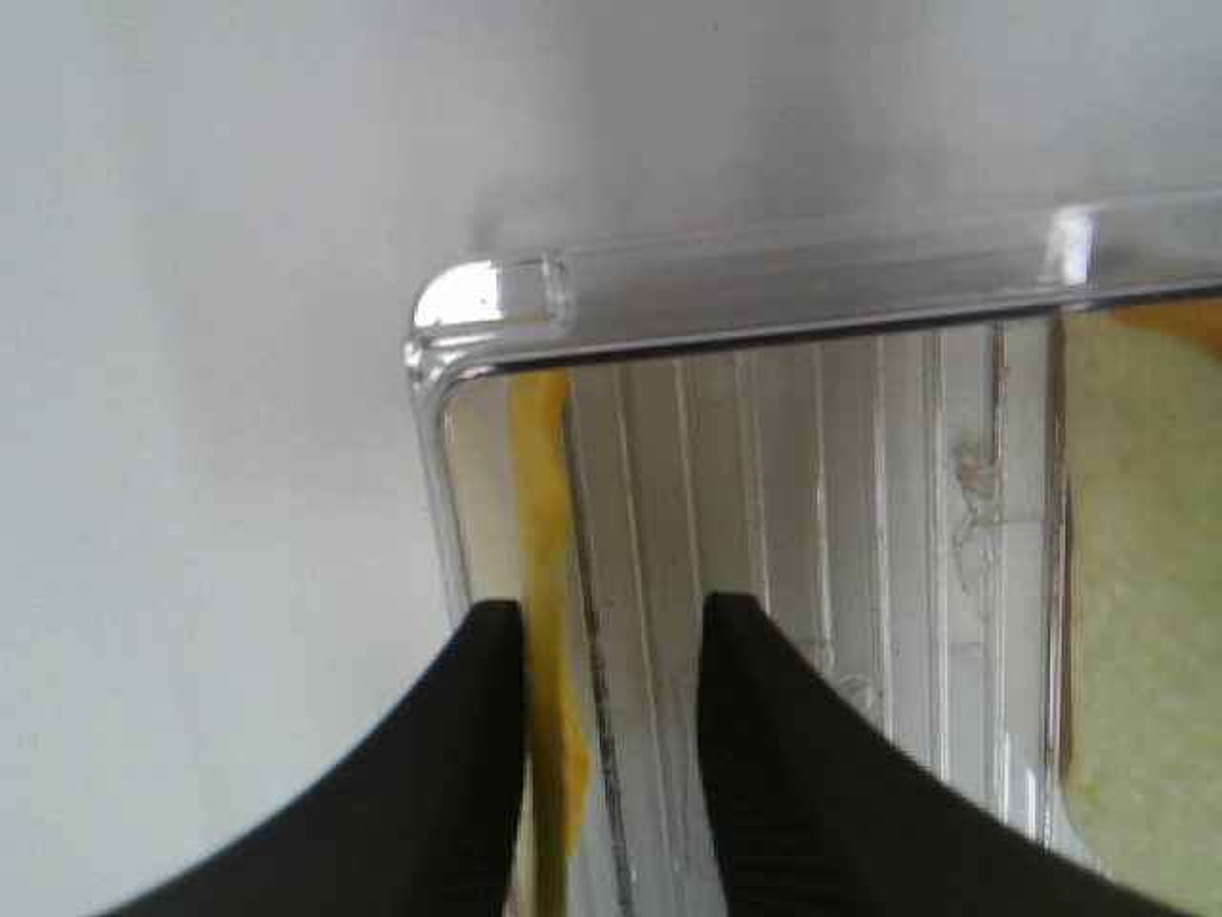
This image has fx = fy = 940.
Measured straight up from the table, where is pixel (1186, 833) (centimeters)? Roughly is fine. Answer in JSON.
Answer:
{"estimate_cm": 4}
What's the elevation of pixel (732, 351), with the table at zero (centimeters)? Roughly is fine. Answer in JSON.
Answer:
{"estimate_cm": 0}
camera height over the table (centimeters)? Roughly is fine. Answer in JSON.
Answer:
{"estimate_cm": 17}
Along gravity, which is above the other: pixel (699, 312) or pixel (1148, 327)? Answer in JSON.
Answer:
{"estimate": "pixel (1148, 327)"}
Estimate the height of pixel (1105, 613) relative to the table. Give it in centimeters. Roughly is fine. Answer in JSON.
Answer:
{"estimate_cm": 2}
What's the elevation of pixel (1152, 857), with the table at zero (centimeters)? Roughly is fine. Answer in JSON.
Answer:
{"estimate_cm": 3}
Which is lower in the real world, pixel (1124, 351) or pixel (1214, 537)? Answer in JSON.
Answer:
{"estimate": "pixel (1124, 351)"}
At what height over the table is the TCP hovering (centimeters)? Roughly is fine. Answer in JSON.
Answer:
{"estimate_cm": 6}
